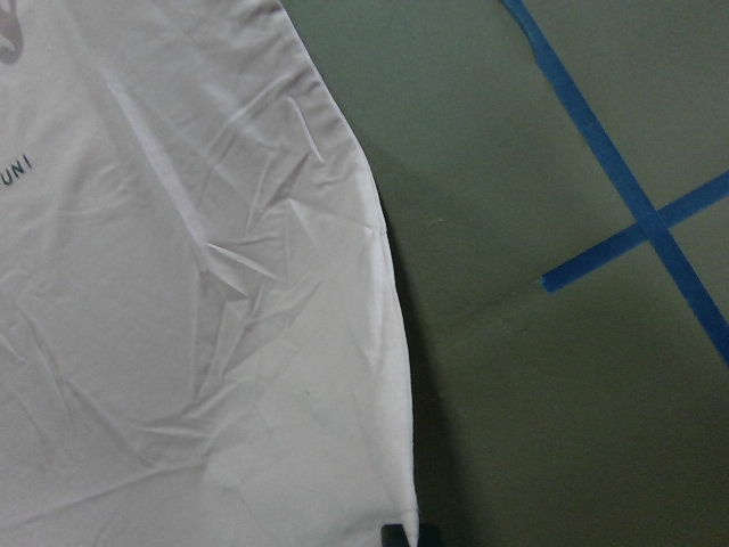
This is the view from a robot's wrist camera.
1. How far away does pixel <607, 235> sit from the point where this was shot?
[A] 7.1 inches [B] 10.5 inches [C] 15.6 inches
B
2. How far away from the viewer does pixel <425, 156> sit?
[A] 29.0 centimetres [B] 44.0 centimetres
A
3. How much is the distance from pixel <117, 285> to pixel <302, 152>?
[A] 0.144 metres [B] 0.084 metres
A
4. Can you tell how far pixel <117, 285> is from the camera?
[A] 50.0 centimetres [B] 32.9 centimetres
B
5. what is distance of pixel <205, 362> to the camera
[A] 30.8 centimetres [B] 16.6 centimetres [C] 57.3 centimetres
A
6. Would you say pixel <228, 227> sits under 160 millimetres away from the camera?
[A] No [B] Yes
A
